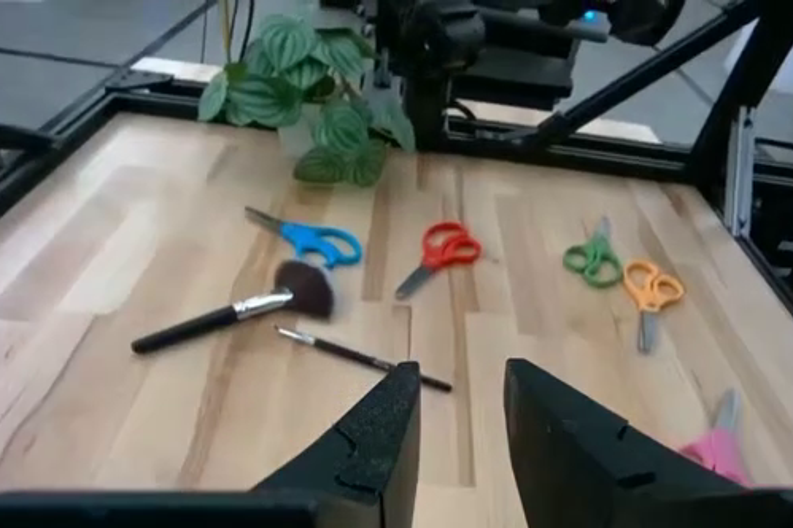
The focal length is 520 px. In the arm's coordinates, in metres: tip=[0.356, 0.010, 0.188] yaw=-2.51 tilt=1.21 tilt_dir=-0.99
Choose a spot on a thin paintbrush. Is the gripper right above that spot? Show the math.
Thin paintbrush: at (364, 358)
Where the gripper would land: below the picture
Offset right in the picture ≈ -0.024 m
Offset up in the picture ≈ 0.180 m
Picture right, in the arm's axes = (cos(yaw), sin(yaw)) = (cos(-2.51), sin(-2.51)) = (-0.807, -0.590)
Picture up, in the arm's axes = (-sin(yaw), cos(yaw)) = (0.590, -0.807)
Move = offset right · picture right + offset up · picture up = -0.024 · (-0.807, -0.590) + 0.180 · (0.590, -0.807) = (0.126, -0.131) m
New position = tip + move = (0.356, 0.010) + (0.126, -0.131) = (0.482, -0.121) m
Length of the move = √(0.126² + (-0.131)²) = 0.182 m
Lined up (within 0.02 m)? 0.182 ≥ 0.02, so no
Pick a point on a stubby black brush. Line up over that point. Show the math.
Stubby black brush: at (228, 310)
Where the gripper would land: below the picture
Offset right in the picture ≈ -0.128 m
Offset up in the picture ≈ 0.206 m
Picture right, in the arm's axes = (cos(yaw), sin(yaw)) = (cos(-2.51), sin(-2.51)) = (-0.807, -0.590)
Picture up, in the arm's axes = (-sin(yaw), cos(yaw)) = (0.590, -0.807)
Move = offset right · picture right + offset up · picture up = -0.128 · (-0.807, -0.590) + 0.206 · (0.590, -0.807) = (0.225, -0.091) m
New position = tip + move = (0.356, 0.010) + (0.225, -0.091) = (0.581, -0.081) m
Length of the move = √(0.225² + (-0.091)²) = 0.243 m
Lined up to begin with (within 0.02 m)? 0.243 ≥ 0.02, so no
